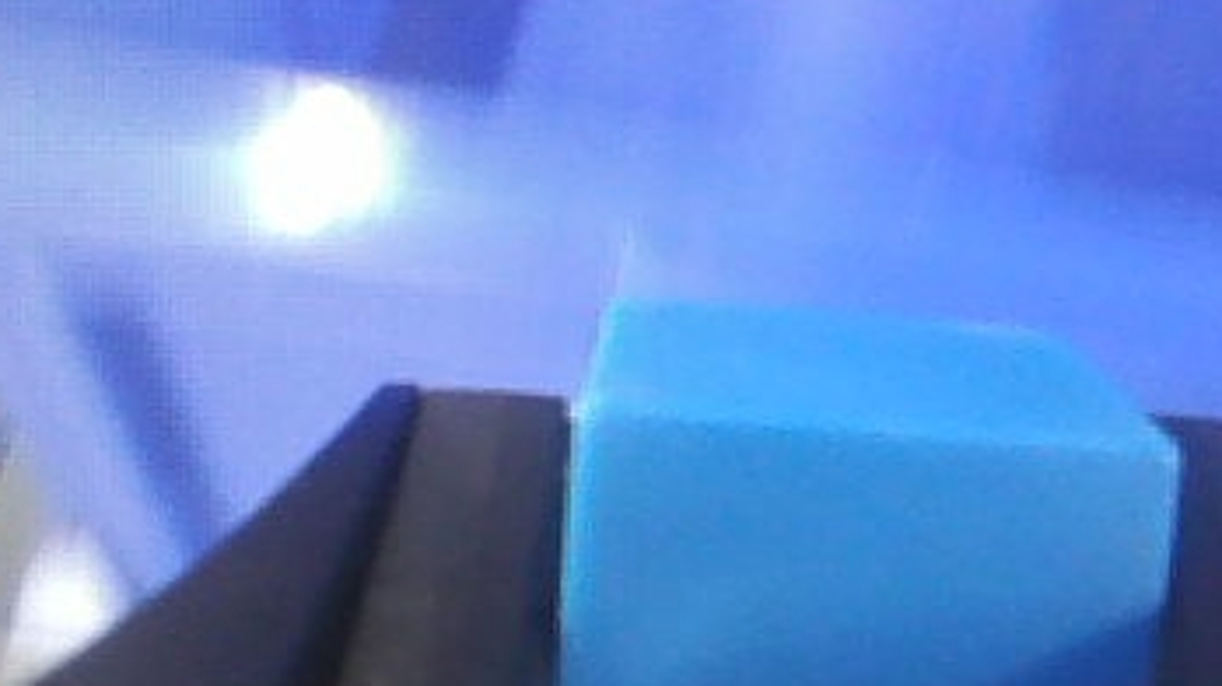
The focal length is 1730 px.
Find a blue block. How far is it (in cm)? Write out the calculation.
Pixel: (866, 540)
Edges: (564, 637), (1148, 677)
Size in the image = sqrt((1148 - 564)^2 + (677 - 637)^2) = 585 px
Actual size ≈ 3.3 cm
Distance = focal length * actual size / size in the image = 1730 * 3.3 / 585 = 9.8 cm
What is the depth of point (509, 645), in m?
0.09
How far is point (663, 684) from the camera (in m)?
0.10
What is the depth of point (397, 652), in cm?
8.9
